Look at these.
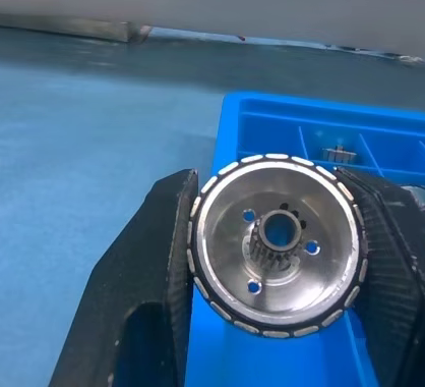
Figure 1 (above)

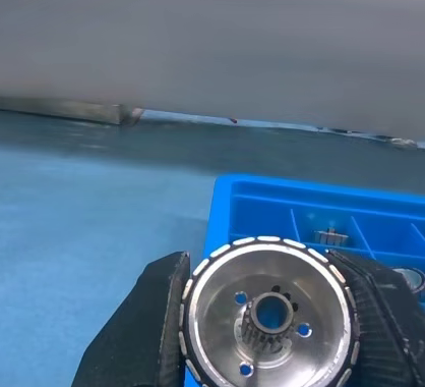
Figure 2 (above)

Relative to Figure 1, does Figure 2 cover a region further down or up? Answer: up
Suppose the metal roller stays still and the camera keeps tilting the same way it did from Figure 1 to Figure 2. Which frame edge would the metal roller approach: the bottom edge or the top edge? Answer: the bottom edge
